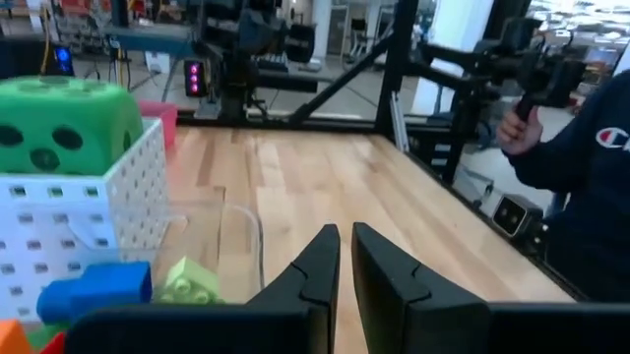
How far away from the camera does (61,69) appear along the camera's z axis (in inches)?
104.96

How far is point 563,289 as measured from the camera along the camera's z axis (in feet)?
1.130

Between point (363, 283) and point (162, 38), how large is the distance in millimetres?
1236

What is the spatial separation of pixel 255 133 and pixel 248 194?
28.3cm

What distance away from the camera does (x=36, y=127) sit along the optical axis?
20.1 cm

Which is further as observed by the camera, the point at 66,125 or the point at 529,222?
the point at 529,222

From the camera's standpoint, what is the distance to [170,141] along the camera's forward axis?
1.920 ft

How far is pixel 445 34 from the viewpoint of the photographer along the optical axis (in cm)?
218.8

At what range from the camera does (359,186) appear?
51.9 cm

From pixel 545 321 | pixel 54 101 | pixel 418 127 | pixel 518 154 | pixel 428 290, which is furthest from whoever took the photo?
pixel 418 127

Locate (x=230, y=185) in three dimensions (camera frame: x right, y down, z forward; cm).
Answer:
(-12.9, 0.7, 47.3)

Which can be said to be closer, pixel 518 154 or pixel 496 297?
pixel 496 297

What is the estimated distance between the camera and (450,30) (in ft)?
7.058

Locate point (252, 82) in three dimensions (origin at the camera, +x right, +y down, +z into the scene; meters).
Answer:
(-0.140, -0.211, 0.682)

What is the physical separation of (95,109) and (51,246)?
0.320ft

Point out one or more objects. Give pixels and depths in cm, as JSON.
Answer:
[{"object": "green die", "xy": [59, 123], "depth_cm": 20.2}]

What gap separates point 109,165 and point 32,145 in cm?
4.5

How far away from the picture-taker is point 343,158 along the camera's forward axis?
0.622 metres
